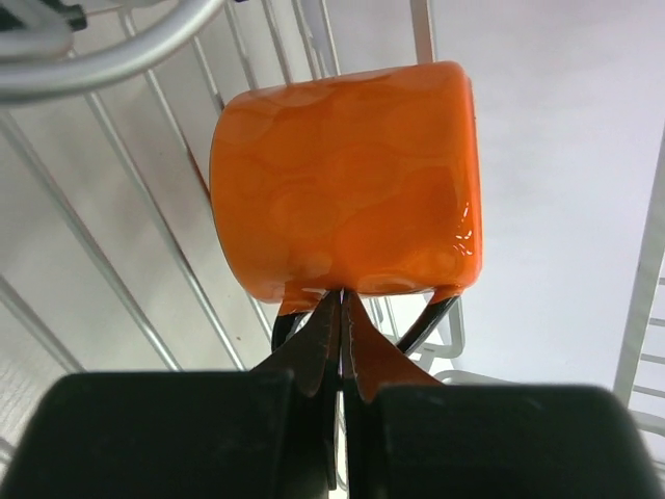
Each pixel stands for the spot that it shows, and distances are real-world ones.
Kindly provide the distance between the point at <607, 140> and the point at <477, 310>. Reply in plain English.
Approximately 30.2 centimetres.
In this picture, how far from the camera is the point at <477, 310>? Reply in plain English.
53.1 centimetres from the camera.
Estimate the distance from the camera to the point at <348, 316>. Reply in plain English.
Estimated at 11.6 centimetres.
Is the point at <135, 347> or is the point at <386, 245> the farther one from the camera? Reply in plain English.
Looks like the point at <135, 347>.
